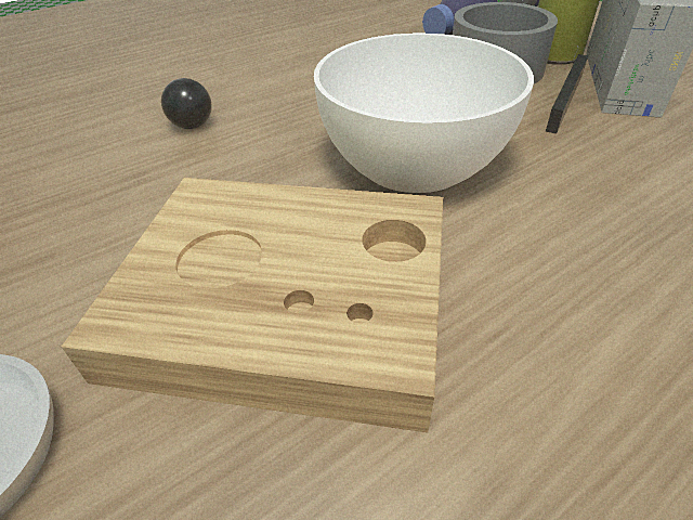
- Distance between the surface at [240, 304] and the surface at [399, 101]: 23.7 centimetres
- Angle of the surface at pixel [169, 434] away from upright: 90°
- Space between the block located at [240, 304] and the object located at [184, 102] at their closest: 10.6 centimetres
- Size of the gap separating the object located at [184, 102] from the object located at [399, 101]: 10.7 centimetres
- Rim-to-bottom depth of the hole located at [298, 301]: 0.9 centimetres
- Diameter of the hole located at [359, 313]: 1.2 centimetres
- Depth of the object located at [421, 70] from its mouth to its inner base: 6.5 centimetres
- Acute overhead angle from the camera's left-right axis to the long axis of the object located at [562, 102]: 62°
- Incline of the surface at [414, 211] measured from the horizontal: 0°
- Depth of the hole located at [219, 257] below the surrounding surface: 0.3 centimetres
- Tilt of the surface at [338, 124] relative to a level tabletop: 84°
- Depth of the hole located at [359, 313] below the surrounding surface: 1.1 centimetres
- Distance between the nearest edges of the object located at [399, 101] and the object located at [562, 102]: 5.2 centimetres
